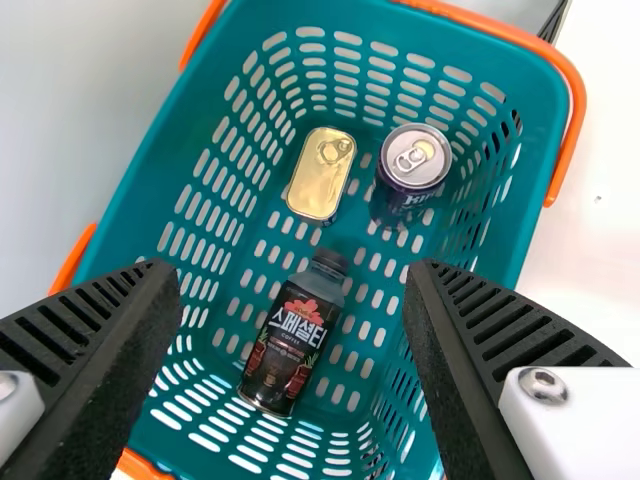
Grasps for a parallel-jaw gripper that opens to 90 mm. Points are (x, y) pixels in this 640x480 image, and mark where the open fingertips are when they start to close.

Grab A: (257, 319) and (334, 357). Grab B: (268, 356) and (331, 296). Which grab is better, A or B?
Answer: A

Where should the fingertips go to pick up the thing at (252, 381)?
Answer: [[262, 308], [338, 345]]

